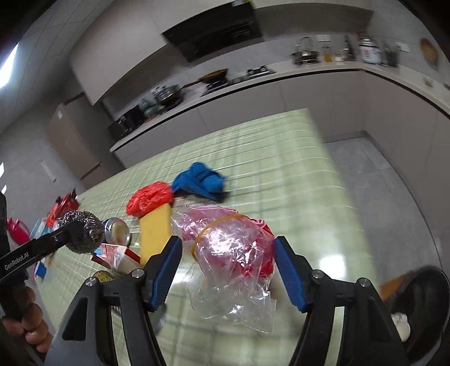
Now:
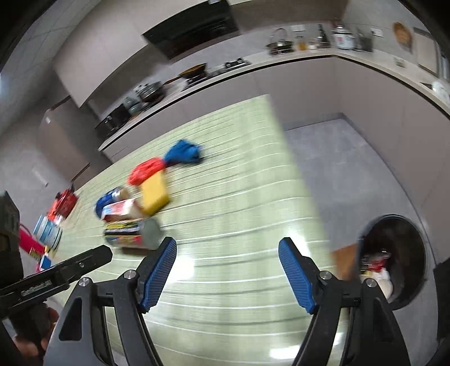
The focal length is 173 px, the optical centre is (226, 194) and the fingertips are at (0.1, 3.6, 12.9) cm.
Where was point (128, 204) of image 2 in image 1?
[119, 253]
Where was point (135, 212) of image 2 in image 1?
[127, 265]
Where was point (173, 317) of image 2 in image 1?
out of view
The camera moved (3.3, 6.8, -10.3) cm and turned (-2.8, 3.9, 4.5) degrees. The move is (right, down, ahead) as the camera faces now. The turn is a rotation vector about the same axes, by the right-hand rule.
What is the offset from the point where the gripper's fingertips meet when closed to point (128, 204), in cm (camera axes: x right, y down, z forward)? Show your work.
In image 1: (119, 253)
Lens distortion: too large to triangulate
Depth by eye ≈ 30.1 cm
Right of the camera ≈ -19.4 cm
Down from the camera ≈ 2.0 cm
From the fingertips = (right, down, depth) - fingertips = (-19.4, 2.0, 30.1) - (0.1, 3.6, 12.9) = (-19.5, -1.6, 17.2) cm
Is that point where the fingertips would close? no
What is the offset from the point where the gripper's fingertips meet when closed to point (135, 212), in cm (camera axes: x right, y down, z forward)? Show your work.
In image 1: (127, 265)
Lens distortion: too large to triangulate
Depth by eye ≈ 30.1 cm
Right of the camera ≈ -17.6 cm
Down from the camera ≈ 3.6 cm
From the fingertips = (right, down, depth) - fingertips = (-17.6, 3.6, 30.1) - (0.1, 3.6, 12.9) = (-17.7, 0.0, 17.2) cm
Is that point where the fingertips would close? no
